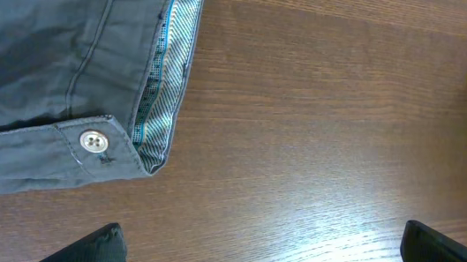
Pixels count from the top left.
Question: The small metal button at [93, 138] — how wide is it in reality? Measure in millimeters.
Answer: 16 millimeters.

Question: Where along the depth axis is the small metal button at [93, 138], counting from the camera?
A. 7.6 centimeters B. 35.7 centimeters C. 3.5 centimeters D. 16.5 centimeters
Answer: D

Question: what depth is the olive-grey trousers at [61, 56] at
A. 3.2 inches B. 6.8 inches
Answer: B

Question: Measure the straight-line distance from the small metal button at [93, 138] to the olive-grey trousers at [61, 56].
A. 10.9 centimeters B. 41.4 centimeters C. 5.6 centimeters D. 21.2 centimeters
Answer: C

